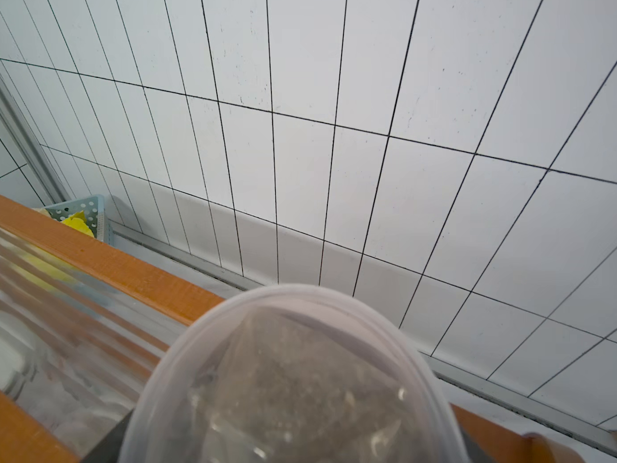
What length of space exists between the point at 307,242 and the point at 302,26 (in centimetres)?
25.3

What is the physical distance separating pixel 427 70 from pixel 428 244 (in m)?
0.177

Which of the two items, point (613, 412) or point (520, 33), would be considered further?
point (613, 412)

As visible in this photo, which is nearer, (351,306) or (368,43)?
(351,306)

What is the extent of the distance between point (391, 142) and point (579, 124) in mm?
141

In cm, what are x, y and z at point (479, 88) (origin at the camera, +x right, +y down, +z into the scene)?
(13.9, -10.9, 25.7)

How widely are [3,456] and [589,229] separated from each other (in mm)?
418

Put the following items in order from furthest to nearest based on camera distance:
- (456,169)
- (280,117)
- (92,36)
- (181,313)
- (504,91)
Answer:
(92,36), (280,117), (456,169), (504,91), (181,313)

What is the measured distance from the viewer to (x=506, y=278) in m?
0.345

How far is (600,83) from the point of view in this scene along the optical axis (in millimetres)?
229

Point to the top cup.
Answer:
(289, 388)

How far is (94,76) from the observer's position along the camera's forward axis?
1.409 feet

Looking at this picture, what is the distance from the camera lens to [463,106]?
0.882 feet

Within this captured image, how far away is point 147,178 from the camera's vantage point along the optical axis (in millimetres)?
523

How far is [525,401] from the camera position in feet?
1.416

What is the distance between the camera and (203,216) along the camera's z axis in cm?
51.6

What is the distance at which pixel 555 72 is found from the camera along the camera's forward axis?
0.236 meters

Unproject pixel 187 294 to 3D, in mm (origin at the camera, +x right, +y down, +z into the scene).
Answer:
(-72, 35, 170)
